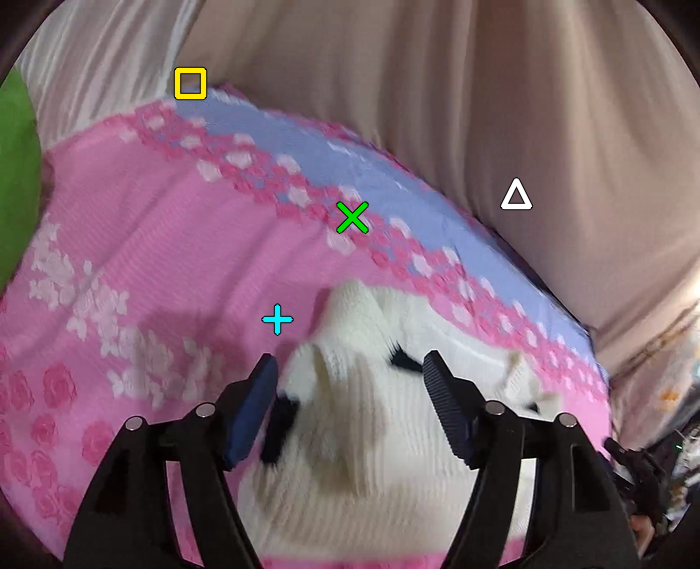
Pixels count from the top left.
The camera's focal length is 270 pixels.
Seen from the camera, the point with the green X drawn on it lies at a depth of 36 centimetres.
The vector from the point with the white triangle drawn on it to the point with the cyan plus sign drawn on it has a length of 52 centimetres.
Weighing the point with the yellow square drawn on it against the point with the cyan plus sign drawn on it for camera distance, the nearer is the point with the cyan plus sign drawn on it.
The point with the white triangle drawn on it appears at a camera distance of 46 centimetres.
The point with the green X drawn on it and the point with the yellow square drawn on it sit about 46 centimetres from each other.
